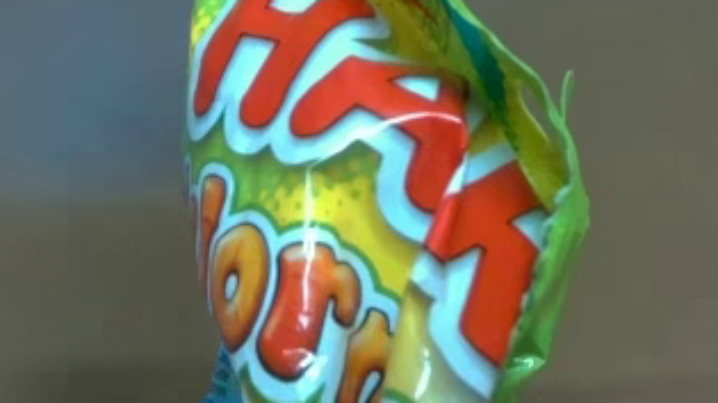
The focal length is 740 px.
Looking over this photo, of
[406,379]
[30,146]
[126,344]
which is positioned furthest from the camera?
[126,344]

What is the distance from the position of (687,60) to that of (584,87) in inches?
1.00

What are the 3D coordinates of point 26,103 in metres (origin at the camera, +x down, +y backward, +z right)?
(-0.023, -0.173, -0.079)

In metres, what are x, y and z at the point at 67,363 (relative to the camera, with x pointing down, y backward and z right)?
(0.055, -0.259, -0.100)

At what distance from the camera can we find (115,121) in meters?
0.180

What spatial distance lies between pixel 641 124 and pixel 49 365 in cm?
20.7

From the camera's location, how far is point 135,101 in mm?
176

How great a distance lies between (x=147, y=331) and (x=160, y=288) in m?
0.025

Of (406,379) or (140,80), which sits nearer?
(406,379)

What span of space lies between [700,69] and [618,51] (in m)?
0.024

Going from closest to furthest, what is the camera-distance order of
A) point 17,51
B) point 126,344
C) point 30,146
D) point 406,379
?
point 406,379 → point 17,51 → point 30,146 → point 126,344

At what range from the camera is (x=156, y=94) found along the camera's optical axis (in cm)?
17.4

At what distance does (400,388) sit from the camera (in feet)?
0.217

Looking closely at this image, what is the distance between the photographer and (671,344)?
28.4cm

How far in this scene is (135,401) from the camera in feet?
0.912

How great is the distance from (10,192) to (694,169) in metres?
0.189

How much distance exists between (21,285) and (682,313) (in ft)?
0.728

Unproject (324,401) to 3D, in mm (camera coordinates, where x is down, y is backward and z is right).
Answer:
(18, -68, -3)

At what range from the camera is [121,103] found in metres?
0.176

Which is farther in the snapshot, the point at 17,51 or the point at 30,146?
the point at 30,146

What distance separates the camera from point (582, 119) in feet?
0.633

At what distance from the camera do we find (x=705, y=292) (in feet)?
0.853
